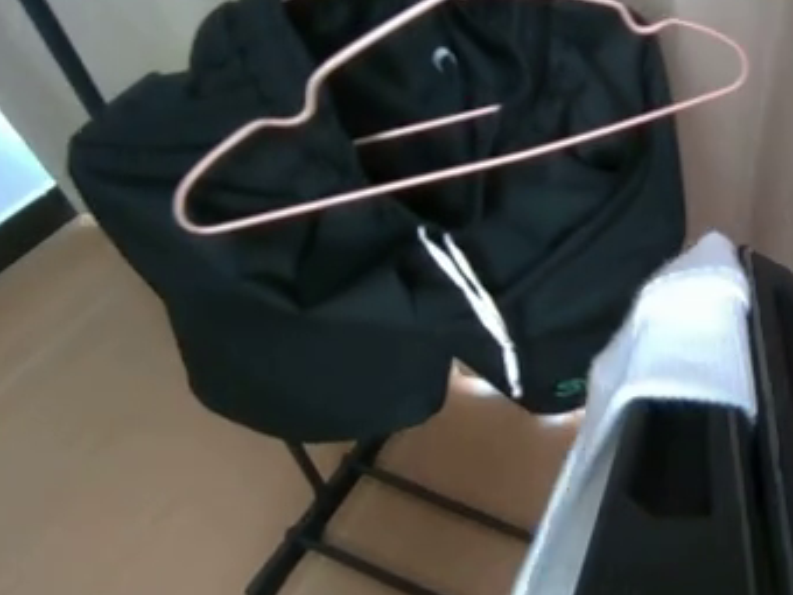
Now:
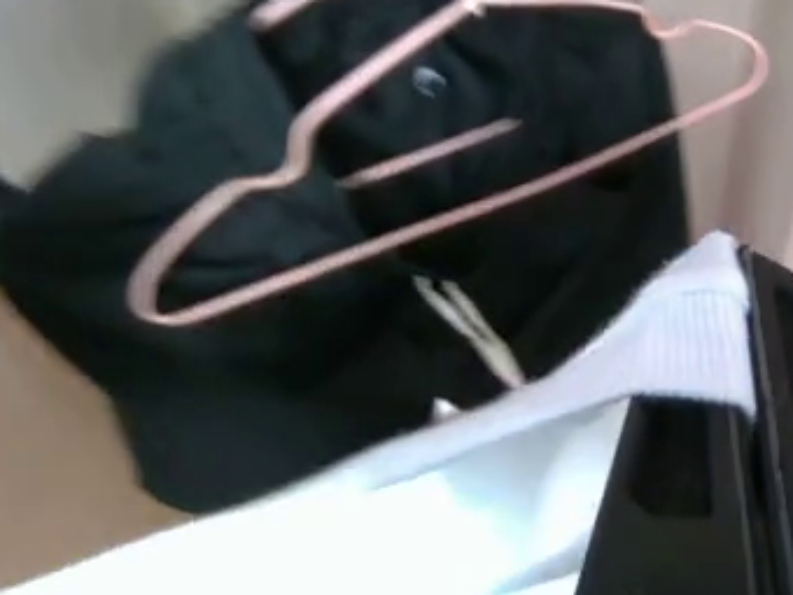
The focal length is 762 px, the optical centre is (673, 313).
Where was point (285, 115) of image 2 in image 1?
[307, 71]
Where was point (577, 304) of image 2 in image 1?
[568, 273]
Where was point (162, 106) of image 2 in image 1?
[206, 53]
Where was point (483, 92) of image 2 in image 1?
[496, 74]
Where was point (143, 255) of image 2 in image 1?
[185, 174]
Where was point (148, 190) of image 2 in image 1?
[193, 123]
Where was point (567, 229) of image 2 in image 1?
[561, 202]
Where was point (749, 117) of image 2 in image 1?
[776, 127]
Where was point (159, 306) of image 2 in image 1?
[193, 218]
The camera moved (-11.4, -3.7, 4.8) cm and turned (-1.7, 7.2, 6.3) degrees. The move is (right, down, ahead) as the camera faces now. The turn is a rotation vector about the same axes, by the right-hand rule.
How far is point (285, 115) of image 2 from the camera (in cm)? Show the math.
Same point in image 1: (307, 71)
Lens distortion: small
Corrected for the turn = (307, 71) rotated by (1.7, -7.2, -6.3) degrees = (148, 77)
Shift in x = 148 - 285 = -137 px
Pixels from centre = 148 - 673 = -525 px
Depth = (focal length · move right - pixels from centre · move ahead) / shift = (762 · (-11.4) - (-525) · 4.8) / (-137) = (-8686.8 - (-2520)) / (-137) = -6166.8 / (-137) = 45.0 cm
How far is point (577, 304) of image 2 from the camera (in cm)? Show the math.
Same point in image 1: (568, 273)
Lens distortion: small
Corrected for the turn = (568, 273) rotated by (1.7, -7.2, -6.3) degrees = (463, 266)
Shift in x = 463 - 577 = -114 px
Pixels from centre = 463 - 673 = -210 px
Depth = (focal length · move right - pixels from centre · move ahead) / shift = (762 · (-11.4) - (-210) · 4.8) / (-114) = (-8686.8 - (-1008)) / (-114) = -7678.8 / (-114) = 67.4 cm
